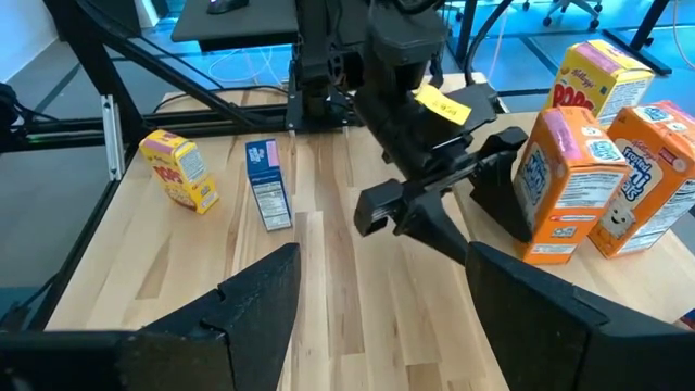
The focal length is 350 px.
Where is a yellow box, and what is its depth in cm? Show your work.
Pixel: (169, 151)
Edges: (157, 130), (206, 210)
Apparent size = √((206 − 157)² + (210 − 130)²) = 94 px
Physical size ≈ 14.0 cm
Distance = focal length × physical size ÷ apparent size = 350 × 14.0 ÷ 94 = 52.1 cm
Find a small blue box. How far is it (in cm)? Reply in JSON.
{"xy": [264, 172], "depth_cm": 46.1}
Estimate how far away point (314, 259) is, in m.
0.509
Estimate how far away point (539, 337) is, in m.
0.071
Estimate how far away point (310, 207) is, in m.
0.577
